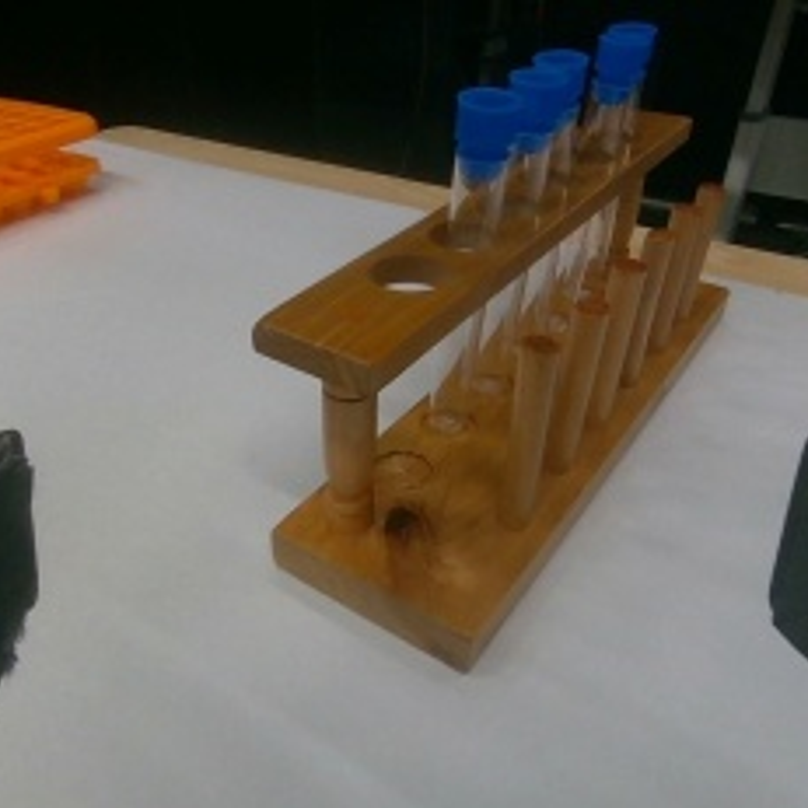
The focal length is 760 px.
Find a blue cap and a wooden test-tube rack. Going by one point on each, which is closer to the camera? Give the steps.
Blue cap: pixel (487, 120), depth ≈ 19.3 cm
Wooden test-tube rack: pixel (400, 540), depth ≈ 21.9 cm
Comparison: 19.3 < 21.9
Closer to the camera: blue cap
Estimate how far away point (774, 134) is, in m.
1.463
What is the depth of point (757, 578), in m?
0.221
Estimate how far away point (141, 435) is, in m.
0.291
